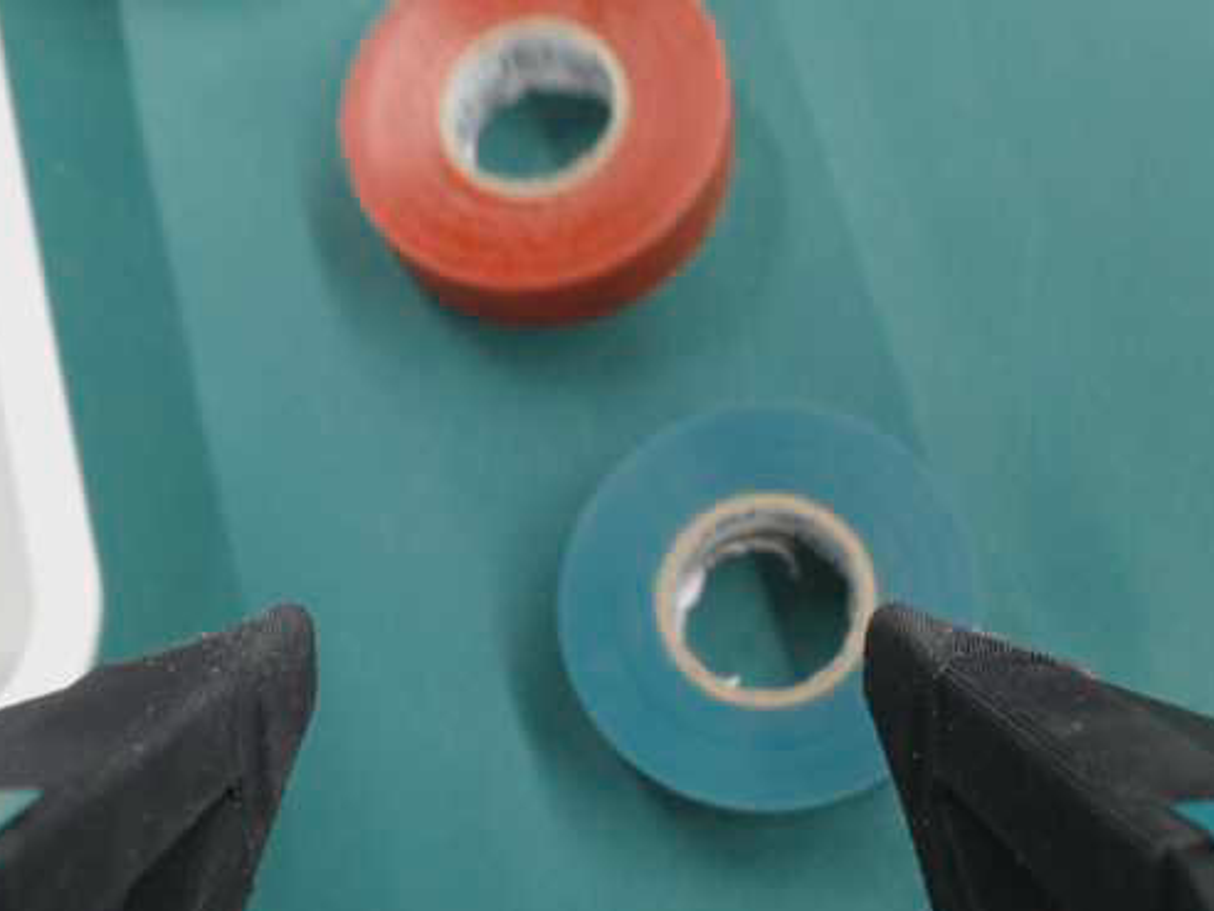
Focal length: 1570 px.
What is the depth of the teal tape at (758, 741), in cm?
27.0
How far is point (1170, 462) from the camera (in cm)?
27.7
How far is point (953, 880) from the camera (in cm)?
13.8
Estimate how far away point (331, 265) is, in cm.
31.2
